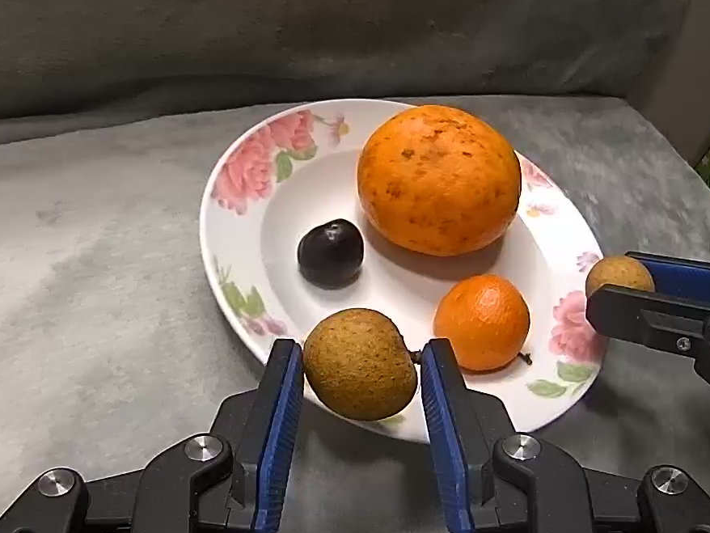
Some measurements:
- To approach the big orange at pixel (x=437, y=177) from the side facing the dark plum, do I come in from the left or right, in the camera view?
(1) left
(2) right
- (1)
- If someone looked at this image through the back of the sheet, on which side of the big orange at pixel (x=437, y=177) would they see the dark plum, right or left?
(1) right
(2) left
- (1)
